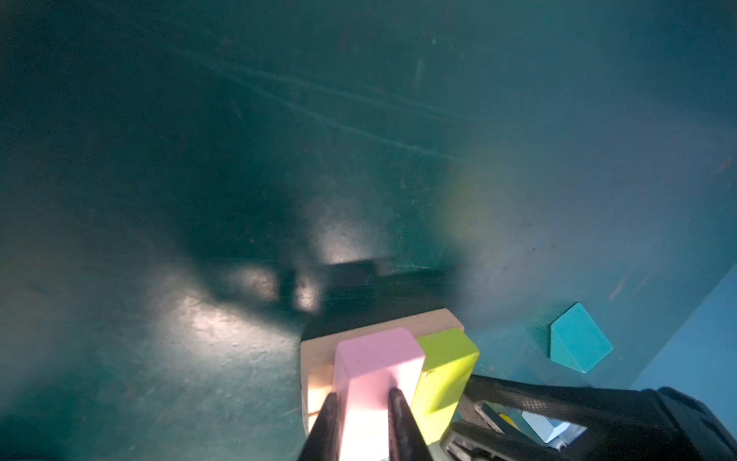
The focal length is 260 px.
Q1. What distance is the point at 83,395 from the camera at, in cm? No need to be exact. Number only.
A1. 8

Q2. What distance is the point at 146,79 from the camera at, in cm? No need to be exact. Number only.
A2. 5

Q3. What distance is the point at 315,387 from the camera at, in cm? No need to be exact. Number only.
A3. 10

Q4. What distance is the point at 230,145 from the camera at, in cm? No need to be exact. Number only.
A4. 7

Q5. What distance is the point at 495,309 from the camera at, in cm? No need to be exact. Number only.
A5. 15

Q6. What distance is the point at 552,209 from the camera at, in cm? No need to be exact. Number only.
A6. 13

